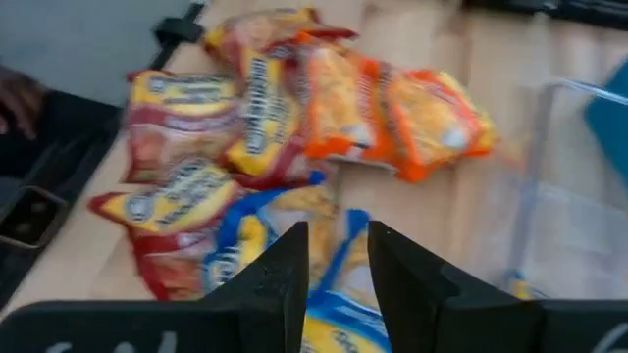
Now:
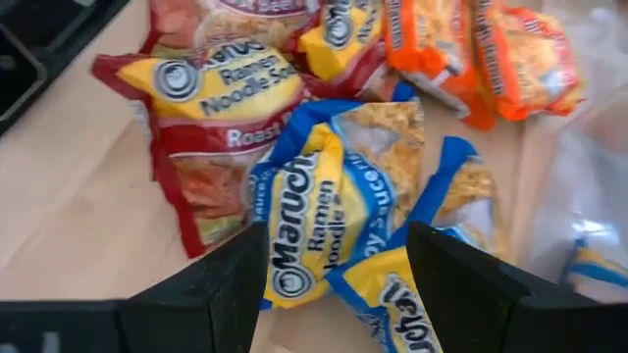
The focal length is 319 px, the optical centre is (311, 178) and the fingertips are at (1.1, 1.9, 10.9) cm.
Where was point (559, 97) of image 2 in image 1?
[468, 146]
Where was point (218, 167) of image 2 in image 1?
[178, 260]
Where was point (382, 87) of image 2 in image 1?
[304, 171]
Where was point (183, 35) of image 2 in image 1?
[153, 160]
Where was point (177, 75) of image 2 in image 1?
[138, 205]
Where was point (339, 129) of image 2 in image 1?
[264, 216]
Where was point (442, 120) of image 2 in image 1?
[375, 178]
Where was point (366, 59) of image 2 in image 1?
[286, 154]
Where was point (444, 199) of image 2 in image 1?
[341, 265]
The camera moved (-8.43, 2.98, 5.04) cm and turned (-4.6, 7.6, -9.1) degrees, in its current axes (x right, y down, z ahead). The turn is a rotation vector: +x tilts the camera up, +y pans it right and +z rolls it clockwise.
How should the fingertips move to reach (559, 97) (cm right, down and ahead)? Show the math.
Match in image 1: (468, 146)
Lens distortion: small
Corrected for the turn = (468, 146) rotated by (4.6, -7.6, 9.1) degrees = (424, 143)
Parallax in x = 424 − 559 = -135 px
Pixels from centre = 424 − 311 = 113 px
Depth = (focal length × move right − pixels from centre × move ahead) ÷ parallax = (319 × (-8.43) − 113 × 5.04) ÷ (-135) = (-2689.17 − 569.52) ÷ (-135) = -3258.69 ÷ (-135) = 24.1 cm
Right of the camera ≈ 19.1 cm
Down from the camera ≈ -6.2 cm
From the fingertips = (right, down, depth) − fingertips = (19.1, -6.2, 24.1) − (1.1, 1.9, 10.9) = (18.0, -8.1, 13.2) cm
Is that point where the fingertips would close? no
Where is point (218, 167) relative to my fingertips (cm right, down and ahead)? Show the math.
Match in image 1: (178, 260)
Lens distortion: small
Corrected for the turn = (178, 260) rotated by (4.6, -7.6, 9.1) degrees = (118, 211)
Parallax in x = 118 − 218 = -100 px
Pixels from centre = 118 − 311 = -193 px
Depth = (focal length × move right − pixels from centre × move ahead) ÷ parallax = (319 × (-8.43) − (-193) × 5.04) ÷ (-100) = (-2689.17 − (-972.72)) ÷ (-100) = -1716.45 ÷ (-100) = 17.2 cm
Right of the camera = (x − centre x) × depth ÷ focal length = (218 − 311) × 17.2 ÷ 319 = -5.0 cm
Down from the camera = (y − centre y) × depth ÷ focal length = (167 − 178) × 17.2 ÷ 319 = -0.6 cm
From the fingertips = (right, down, depth) − fingertips = (-5.0, -0.6, 17.2) − (1.1, 1.9, 10.9) = (-6.1, -2.5, 6.3) cm
Is that point where the fingertips would close? no
